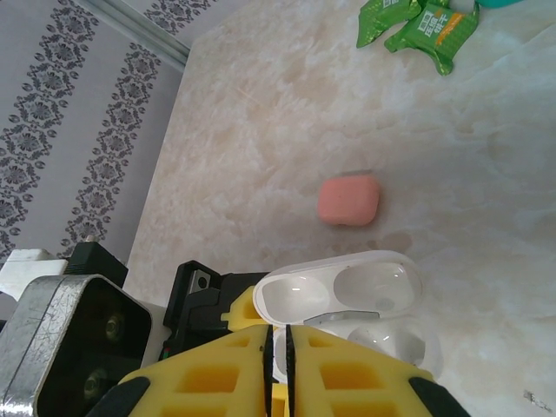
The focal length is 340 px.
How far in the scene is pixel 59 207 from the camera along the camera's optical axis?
1.990ft

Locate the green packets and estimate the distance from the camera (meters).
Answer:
(420, 24), 0.299 meters

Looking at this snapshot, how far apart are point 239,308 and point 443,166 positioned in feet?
0.68

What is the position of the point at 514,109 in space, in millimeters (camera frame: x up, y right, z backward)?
(73, 170, -243)

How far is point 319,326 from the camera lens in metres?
0.12

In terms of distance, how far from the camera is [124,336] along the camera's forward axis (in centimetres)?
12.0

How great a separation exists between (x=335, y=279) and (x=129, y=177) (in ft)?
2.19

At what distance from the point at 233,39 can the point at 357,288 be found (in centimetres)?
59.8

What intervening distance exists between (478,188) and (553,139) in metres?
0.05

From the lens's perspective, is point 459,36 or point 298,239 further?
point 298,239

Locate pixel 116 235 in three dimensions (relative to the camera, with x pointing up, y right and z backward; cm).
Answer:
(-4.7, -32.0, -67.5)

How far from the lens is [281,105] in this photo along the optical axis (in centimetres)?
44.3

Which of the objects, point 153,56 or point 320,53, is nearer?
point 320,53

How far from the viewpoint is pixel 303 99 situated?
0.41 metres

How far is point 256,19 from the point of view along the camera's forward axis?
0.56m

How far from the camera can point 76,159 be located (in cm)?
62.7

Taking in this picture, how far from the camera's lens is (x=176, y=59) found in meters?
0.75

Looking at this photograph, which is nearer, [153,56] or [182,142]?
[182,142]
